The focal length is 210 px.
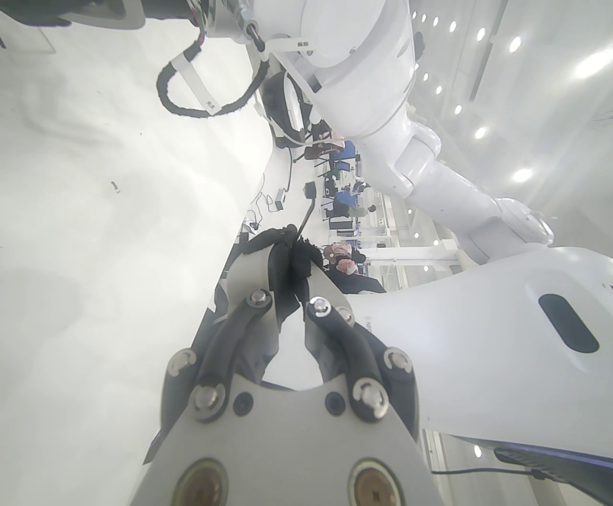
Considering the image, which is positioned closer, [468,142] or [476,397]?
[476,397]

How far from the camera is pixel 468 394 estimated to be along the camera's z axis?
0.896ft

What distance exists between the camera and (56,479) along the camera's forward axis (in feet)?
0.587

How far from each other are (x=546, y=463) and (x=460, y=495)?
15.850ft

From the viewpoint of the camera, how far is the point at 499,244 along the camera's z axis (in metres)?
0.390

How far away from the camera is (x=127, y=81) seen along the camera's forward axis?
0.242 m

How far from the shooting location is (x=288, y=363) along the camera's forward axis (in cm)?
35.9

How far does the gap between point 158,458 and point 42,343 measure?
0.207m

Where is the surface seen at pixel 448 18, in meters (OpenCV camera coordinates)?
(3.205, -4.837, 4.438)

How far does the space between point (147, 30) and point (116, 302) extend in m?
0.335

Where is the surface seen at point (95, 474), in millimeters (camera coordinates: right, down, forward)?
(-193, 215, 206)

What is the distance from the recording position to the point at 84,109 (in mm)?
202

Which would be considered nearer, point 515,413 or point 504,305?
point 515,413

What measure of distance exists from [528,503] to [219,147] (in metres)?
5.521

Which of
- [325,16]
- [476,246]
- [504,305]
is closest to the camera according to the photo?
[325,16]

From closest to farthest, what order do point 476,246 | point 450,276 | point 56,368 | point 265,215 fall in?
point 56,368
point 450,276
point 476,246
point 265,215

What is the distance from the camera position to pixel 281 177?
2795mm

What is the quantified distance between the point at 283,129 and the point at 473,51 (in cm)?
468.1

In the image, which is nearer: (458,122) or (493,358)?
(493,358)

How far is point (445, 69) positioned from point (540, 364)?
6.969 metres

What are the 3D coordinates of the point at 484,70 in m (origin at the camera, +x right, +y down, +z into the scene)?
(3.521, -3.351, 3.954)

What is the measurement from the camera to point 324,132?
10.348ft

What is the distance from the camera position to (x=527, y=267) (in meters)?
0.307
